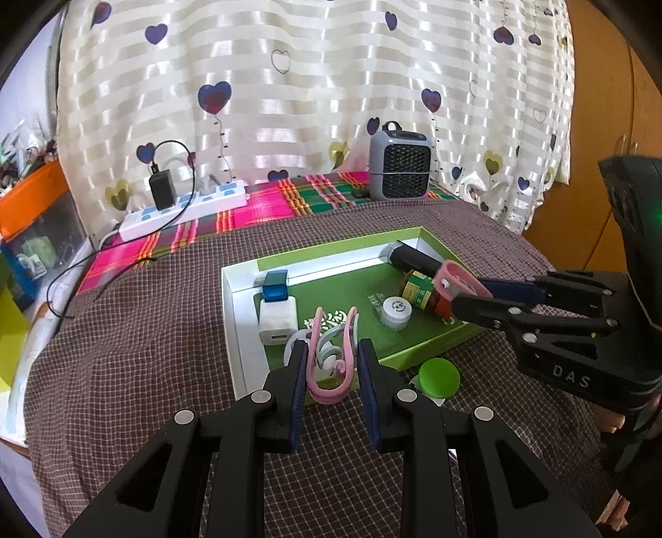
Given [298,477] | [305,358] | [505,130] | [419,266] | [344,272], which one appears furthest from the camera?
[505,130]

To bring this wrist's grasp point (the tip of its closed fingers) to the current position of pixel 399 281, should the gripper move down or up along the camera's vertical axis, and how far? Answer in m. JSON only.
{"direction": "up", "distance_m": 0.034}

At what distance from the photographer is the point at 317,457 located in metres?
0.14

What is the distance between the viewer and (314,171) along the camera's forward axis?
53.0cm

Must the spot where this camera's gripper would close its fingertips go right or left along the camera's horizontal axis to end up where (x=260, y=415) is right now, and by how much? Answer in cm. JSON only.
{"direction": "left", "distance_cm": 2.1}

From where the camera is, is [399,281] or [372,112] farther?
[372,112]

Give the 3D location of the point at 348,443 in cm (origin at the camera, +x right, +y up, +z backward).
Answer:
(1.3, -11.3, -15.1)

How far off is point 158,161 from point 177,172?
0.168 feet

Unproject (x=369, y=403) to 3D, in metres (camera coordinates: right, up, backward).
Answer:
(0.013, -0.041, -0.078)

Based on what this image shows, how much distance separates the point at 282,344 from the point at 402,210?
302 mm

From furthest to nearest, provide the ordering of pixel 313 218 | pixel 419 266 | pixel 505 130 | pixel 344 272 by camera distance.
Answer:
pixel 505 130 → pixel 313 218 → pixel 344 272 → pixel 419 266

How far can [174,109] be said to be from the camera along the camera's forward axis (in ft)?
1.08

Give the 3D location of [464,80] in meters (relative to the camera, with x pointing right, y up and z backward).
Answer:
(0.330, 0.492, -0.413)

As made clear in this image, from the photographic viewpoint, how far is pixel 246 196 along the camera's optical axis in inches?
17.55

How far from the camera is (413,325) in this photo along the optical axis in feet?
0.74

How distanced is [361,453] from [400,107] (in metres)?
0.63

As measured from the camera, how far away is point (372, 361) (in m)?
0.10

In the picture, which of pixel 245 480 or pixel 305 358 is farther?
pixel 305 358

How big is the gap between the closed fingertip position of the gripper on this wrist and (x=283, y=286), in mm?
99

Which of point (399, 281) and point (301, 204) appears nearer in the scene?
point (399, 281)

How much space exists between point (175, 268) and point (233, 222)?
133mm

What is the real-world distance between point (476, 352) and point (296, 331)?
0.545 ft

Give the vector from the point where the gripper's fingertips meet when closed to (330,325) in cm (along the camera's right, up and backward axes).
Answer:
(0.1, -0.5, -9.5)

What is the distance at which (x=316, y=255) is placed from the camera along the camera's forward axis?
0.27 metres

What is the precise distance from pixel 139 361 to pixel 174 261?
14.0cm

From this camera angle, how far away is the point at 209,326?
0.22m

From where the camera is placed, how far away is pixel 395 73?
0.40m
